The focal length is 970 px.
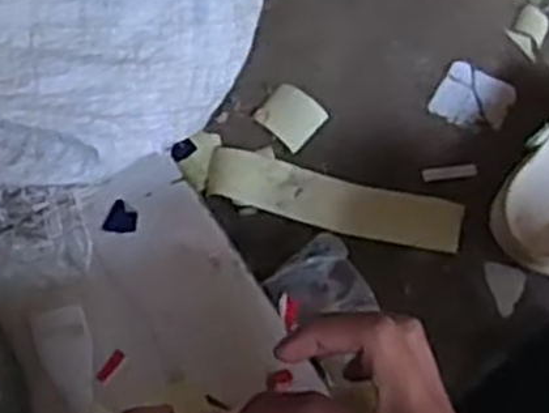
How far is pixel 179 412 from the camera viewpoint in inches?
22.88

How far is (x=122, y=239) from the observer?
61.7cm

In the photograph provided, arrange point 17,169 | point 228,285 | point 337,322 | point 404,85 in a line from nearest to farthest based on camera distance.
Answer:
point 337,322 → point 17,169 → point 228,285 → point 404,85

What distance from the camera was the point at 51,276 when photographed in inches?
23.57

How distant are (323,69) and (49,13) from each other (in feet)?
1.023

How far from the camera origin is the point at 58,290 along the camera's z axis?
0.598 m

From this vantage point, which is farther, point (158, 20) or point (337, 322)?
point (158, 20)

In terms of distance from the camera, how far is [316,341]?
0.436m

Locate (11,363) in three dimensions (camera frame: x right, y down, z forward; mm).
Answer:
(-158, 94, 579)

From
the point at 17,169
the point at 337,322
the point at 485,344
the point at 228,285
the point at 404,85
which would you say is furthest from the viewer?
the point at 404,85

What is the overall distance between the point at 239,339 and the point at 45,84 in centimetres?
19.5

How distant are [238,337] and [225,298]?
2.7cm

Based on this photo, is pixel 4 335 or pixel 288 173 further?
pixel 288 173

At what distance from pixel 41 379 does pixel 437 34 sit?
0.462 metres

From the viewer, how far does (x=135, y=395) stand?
1.912ft

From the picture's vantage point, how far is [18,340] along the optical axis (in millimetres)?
584

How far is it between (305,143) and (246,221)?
3.28 inches

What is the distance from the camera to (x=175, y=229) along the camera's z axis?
0.625 meters

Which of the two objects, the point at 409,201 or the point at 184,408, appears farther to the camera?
the point at 409,201

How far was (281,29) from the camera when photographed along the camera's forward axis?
82.4cm

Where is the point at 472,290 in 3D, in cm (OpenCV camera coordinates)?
(14.7, 6.3, 73.1)

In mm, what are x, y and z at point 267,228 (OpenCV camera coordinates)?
(-6, 16, 743)

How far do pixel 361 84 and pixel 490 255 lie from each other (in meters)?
0.181
